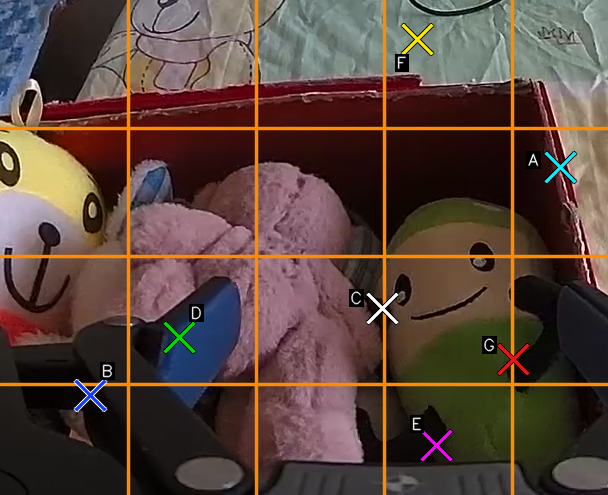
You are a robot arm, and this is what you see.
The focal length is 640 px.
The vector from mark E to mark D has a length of 130 mm.
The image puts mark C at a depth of 239 mm.
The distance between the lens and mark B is 87 mm.
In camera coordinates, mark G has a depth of 202 mm.
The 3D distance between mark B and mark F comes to 437 mm.
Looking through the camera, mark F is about 468 mm away.
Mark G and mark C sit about 56 mm from each other.
